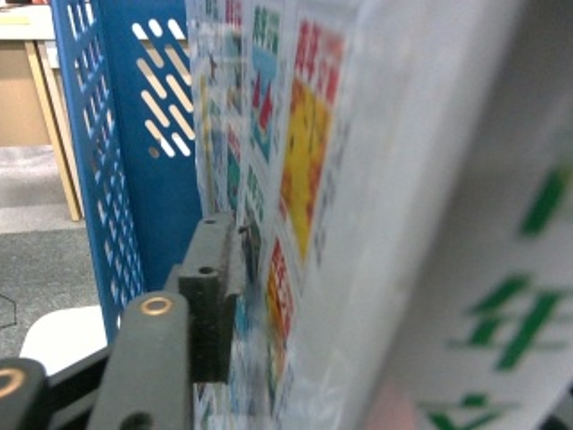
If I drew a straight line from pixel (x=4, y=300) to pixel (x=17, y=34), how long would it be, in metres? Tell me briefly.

~0.809 m

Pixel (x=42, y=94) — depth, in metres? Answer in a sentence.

I'd say 1.216 m.

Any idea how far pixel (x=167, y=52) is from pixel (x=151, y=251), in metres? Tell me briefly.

~0.148 m

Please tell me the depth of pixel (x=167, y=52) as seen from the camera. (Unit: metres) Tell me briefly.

Roughly 0.229 m from the viewpoint.

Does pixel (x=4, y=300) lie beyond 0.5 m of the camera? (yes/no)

Yes.

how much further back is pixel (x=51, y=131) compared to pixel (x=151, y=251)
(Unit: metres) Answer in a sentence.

That's about 0.992 m.

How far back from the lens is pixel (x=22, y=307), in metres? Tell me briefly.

About 1.119 m.

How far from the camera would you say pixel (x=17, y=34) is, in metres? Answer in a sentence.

Pixel (x=17, y=34) sits about 1.099 m away.

